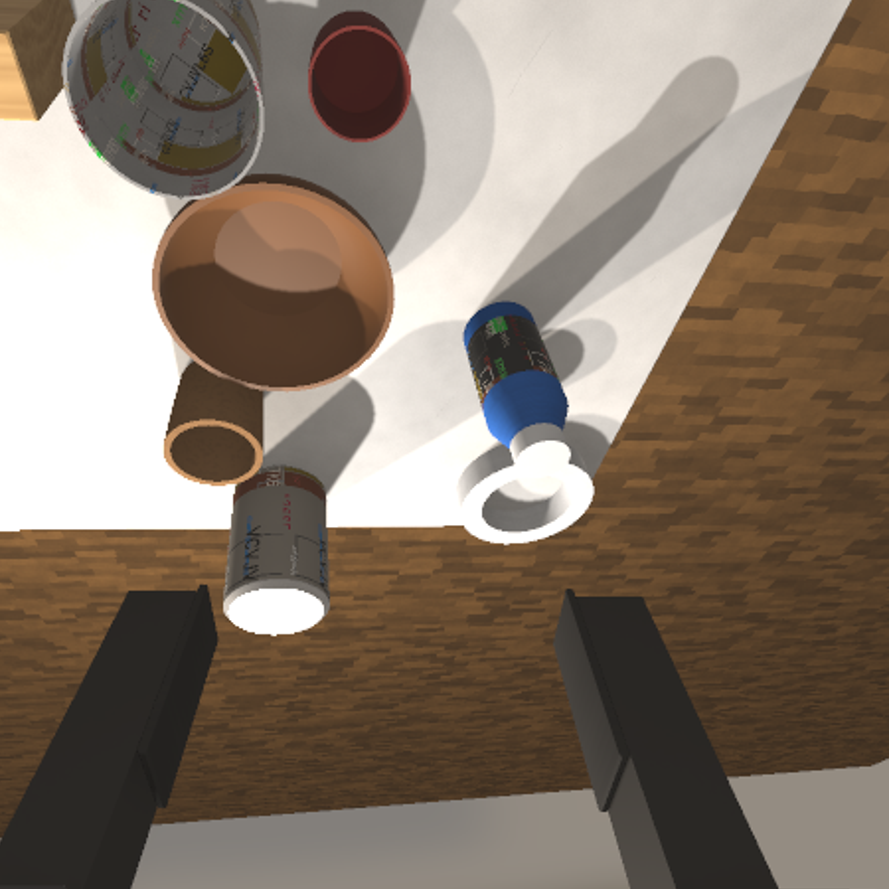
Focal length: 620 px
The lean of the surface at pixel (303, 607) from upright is 90°.
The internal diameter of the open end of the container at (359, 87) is 4.2 cm.
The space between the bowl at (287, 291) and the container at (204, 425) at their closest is 1.6 cm.
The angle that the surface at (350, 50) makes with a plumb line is 90°.
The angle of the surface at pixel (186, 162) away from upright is 3°.
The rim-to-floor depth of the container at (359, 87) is 2.8 cm.
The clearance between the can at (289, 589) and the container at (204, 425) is 5.0 cm.
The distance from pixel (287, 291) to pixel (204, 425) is 11.6 cm.
